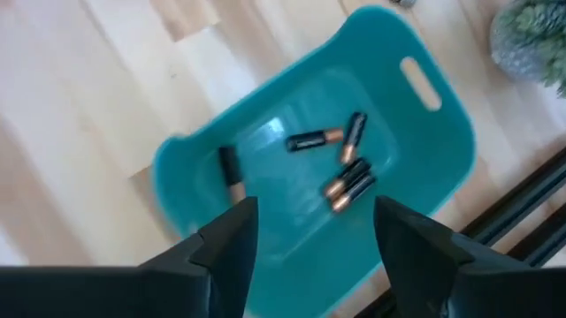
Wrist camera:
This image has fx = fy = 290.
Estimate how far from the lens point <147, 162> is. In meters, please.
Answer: 0.23 m.
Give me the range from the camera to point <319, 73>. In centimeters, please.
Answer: 26 cm.
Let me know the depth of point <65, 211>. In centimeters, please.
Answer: 21 cm.
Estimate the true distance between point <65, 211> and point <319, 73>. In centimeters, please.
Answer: 23 cm.
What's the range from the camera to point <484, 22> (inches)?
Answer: 12 in.
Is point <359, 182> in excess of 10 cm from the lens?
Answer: Yes.
